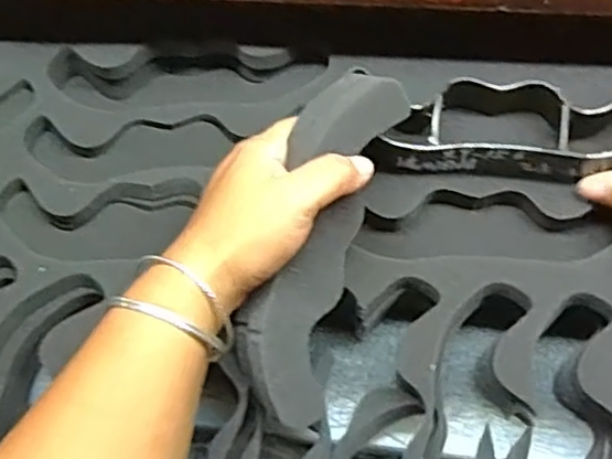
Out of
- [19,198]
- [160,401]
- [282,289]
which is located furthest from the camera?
[19,198]

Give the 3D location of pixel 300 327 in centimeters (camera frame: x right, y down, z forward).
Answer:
(-0.3, 5.4, 39.0)

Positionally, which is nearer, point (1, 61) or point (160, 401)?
point (160, 401)

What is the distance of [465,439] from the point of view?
1.410 feet

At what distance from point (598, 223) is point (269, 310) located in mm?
220

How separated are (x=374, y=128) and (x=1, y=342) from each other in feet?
0.84

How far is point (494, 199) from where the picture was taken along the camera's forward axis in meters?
0.45

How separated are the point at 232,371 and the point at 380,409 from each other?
0.10 metres

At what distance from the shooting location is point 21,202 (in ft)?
1.55

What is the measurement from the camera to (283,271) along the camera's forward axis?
38.1 centimetres

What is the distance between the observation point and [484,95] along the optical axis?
0.45 m

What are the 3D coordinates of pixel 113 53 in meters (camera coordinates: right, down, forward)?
(-0.138, -0.126, 0.509)

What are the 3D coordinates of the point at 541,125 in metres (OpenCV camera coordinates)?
(0.152, -0.067, 0.450)

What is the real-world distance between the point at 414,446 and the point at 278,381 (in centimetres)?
8.1

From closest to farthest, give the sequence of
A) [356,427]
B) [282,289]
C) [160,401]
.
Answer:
[160,401], [282,289], [356,427]

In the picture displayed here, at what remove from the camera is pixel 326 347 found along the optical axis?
1.508 ft

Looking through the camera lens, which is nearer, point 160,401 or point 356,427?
point 160,401

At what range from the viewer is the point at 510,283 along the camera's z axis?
0.41m

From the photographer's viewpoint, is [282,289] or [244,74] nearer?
[282,289]

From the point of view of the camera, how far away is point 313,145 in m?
0.38

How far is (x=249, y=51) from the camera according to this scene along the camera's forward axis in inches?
19.59

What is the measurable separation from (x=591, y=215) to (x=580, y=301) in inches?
2.67

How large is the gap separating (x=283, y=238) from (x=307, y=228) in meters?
0.01
